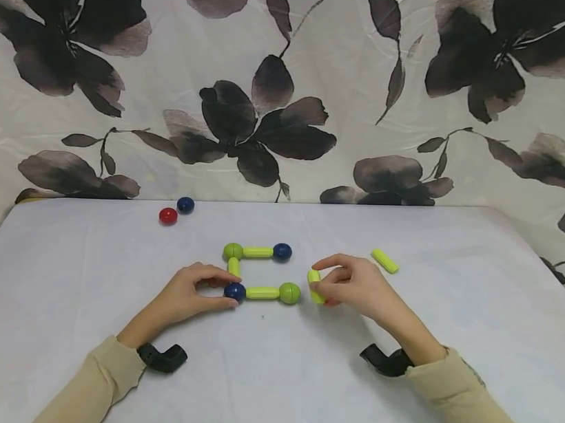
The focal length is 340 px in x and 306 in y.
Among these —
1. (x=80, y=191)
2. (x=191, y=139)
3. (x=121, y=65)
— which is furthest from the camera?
(x=80, y=191)

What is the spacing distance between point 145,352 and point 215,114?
0.400 meters

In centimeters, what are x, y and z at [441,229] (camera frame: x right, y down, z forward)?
(30.5, 3.8, 70.3)

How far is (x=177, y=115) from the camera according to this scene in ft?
1.697

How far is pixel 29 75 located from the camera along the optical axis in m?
0.447

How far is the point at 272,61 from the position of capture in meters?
0.478

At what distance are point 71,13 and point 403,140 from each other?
53.0 centimetres

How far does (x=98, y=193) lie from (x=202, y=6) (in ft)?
1.445

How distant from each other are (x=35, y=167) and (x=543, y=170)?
88.6cm

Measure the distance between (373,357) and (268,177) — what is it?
0.371 meters

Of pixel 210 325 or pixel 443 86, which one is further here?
pixel 443 86

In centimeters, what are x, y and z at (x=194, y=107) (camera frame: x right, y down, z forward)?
(-14.0, -18.4, 51.6)

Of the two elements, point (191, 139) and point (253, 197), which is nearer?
point (191, 139)

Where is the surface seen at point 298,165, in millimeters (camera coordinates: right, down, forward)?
(28, -97, 640)

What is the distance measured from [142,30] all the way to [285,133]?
0.901ft

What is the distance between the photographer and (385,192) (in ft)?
2.359

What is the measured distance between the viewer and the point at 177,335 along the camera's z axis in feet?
1.532

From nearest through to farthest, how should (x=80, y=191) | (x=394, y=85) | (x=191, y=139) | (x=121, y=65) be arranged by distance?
(x=121, y=65) → (x=394, y=85) → (x=191, y=139) → (x=80, y=191)

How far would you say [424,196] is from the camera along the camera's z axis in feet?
2.396

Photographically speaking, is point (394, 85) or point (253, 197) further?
point (253, 197)

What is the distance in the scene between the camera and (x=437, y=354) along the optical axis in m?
0.391

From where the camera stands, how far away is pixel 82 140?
1.785ft

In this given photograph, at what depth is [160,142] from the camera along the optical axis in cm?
56.2
